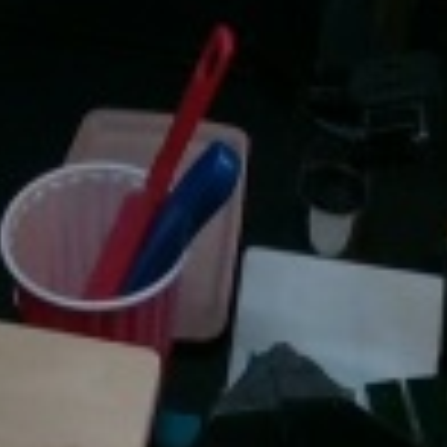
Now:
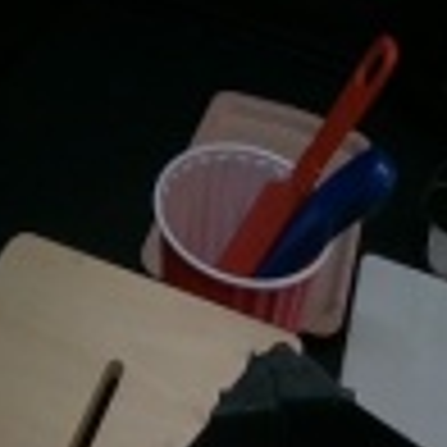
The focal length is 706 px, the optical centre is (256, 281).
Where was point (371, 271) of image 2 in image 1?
[254, 264]
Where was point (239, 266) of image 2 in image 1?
[104, 288]
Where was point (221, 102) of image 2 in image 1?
[92, 121]
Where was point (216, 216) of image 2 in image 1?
[79, 241]
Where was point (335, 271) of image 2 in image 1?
[216, 271]
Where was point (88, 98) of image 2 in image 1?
out of view
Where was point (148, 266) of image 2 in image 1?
[21, 305]
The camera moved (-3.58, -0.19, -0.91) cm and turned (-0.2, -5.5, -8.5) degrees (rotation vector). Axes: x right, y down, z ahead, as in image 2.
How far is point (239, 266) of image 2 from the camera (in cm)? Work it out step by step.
Match in image 1: (104, 288)
Lens distortion: small
Corrected for the turn = (104, 288) rotated by (0.2, 5.5, 8.5) degrees = (174, 268)
Parallax in x = 174 − 239 = -65 px
Pixels from centre = 174 − 256 = -82 px
Depth = (focal length × move right − pixels from centre × move ahead) / parallax = (706 × (-3.58) − (-82) × (-0.91)) / (-65) = (-2527.48 − 74.62) / (-65) = -2602.1 / (-65) = 40.0 cm
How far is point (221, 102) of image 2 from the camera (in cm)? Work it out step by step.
Match in image 1: (92, 121)
Lens distortion: small, but non-square pixels can throw off triangulation
Depth ≈ 62.5 cm
